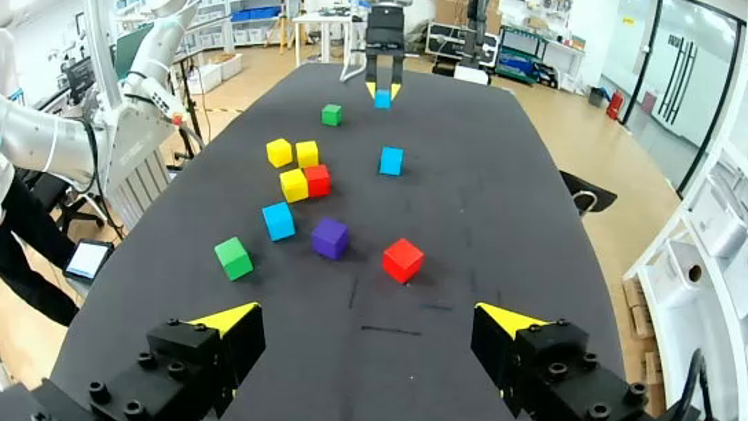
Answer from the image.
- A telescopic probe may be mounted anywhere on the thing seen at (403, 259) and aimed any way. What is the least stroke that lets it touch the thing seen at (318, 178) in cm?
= 13.2
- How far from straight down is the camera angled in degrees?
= 46
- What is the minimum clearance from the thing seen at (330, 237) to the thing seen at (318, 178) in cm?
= 7.7
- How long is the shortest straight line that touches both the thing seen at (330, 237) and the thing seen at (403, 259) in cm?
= 4.4
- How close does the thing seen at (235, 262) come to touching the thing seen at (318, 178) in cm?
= 12.2
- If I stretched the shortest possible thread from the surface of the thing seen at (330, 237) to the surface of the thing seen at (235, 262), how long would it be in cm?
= 7.0
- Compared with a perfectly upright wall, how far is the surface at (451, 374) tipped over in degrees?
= 90
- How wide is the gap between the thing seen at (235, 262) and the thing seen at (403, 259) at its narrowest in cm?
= 13.9
